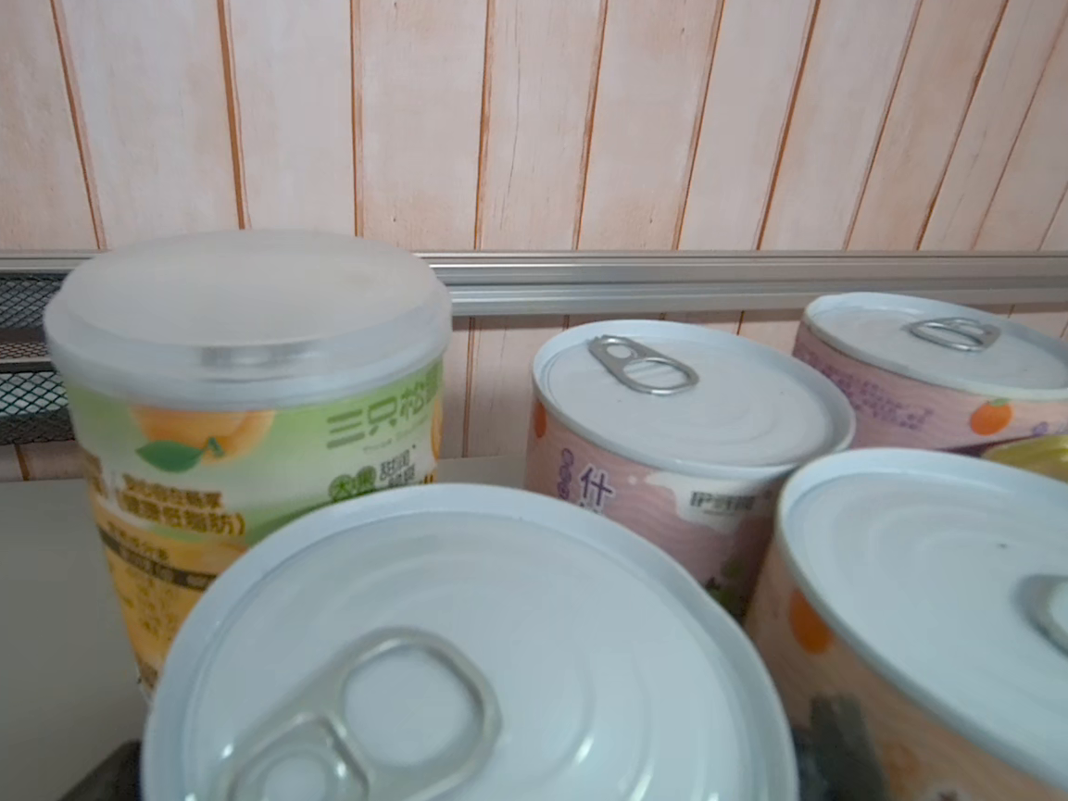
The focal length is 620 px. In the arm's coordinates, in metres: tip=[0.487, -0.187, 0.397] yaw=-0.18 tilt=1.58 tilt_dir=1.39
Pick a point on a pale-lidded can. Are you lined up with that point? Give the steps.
Pale-lidded can: at (245, 351)
Spot straight below the gripper: (459, 772)
Gap right in the picture ≈ -0.033 m
Gap up in the picture ≈ 0.025 m
Picture right, in the arm's axes = (cos(yaw), sin(yaw)) = (cos(-0.18), sin(-0.18)) = (0.984, -0.179)
Picture up, in the arm's axes = (-sin(yaw), cos(yaw)) = (0.179, 0.984)
Move = gap right × picture right + gap up × picture up = -0.033 × (0.984, -0.179) + 0.025 × (0.179, 0.984) = (-0.028, 0.031) m
Target = tip + move = (0.487, -0.187) + (-0.028, 0.031) = (0.459, -0.156) m
Length of the move = √((-0.028)² + 0.031²) = 0.042 m
Lined up (within 0.02 m)? 0.042 ≥ 0.02, so no
